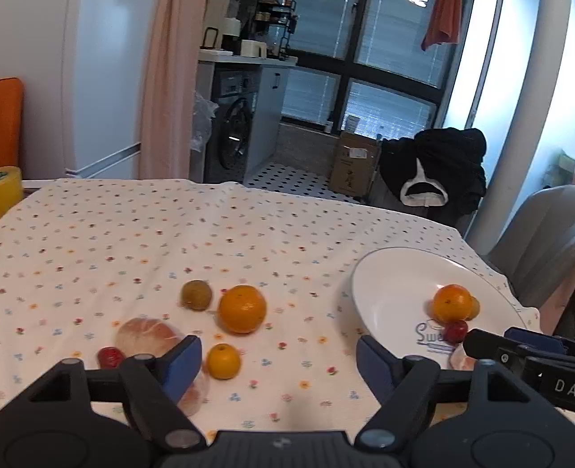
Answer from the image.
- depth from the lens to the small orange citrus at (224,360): 219 mm
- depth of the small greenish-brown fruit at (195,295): 271 mm
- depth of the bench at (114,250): 325 mm
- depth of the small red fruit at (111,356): 193 mm
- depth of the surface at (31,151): 789 mm
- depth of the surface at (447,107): 2209 mm
